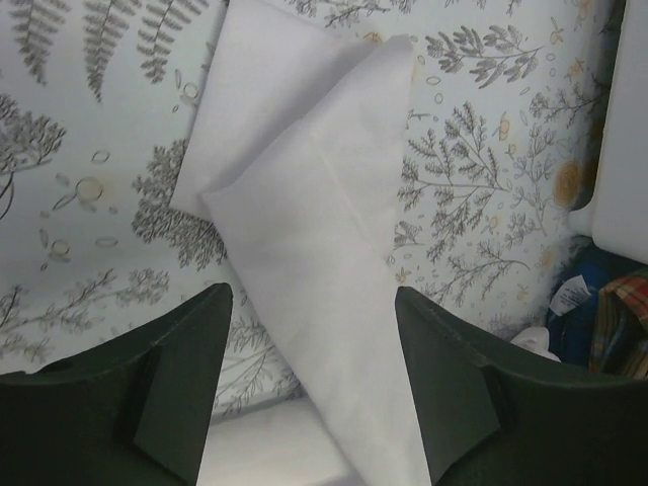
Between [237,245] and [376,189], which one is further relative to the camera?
[376,189]

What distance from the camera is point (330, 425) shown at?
24.2 cm

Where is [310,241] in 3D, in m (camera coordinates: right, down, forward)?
(-0.003, -0.003, 0.199)

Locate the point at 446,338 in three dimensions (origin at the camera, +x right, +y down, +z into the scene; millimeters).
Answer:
(31, 22, 95)

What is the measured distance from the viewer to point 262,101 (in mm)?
182

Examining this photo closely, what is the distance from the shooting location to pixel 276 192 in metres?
0.18

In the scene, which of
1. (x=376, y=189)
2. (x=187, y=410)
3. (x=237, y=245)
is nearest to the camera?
(x=187, y=410)

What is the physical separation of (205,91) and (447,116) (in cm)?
14.9

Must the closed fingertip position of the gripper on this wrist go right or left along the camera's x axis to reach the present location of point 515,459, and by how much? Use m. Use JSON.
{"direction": "right", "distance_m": 0.035}

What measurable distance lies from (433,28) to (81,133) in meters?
0.19

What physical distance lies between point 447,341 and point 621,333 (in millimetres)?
324

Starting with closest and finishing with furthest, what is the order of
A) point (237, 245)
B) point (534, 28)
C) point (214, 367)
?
point (214, 367)
point (237, 245)
point (534, 28)

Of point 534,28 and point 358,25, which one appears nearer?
point 358,25

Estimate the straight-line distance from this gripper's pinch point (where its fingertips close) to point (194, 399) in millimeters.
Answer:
57

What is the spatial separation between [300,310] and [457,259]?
13.5 centimetres

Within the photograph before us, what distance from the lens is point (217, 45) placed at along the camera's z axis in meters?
0.17

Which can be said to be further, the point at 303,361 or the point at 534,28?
the point at 534,28

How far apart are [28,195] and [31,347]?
63mm

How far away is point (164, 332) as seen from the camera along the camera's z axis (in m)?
0.10

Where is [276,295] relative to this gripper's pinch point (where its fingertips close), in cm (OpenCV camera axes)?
(-1.9, 0.7, 5.7)

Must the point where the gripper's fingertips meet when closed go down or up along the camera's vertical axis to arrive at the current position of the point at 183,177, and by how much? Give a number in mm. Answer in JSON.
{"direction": "up", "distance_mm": 48}

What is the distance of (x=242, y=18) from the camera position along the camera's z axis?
168 millimetres

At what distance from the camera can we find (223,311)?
0.14 meters

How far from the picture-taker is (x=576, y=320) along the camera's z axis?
1.185ft

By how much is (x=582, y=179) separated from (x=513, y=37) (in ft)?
0.53

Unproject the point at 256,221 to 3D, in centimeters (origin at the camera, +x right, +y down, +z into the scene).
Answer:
(-2.8, -1.2, 18.8)

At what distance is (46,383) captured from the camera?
51 mm
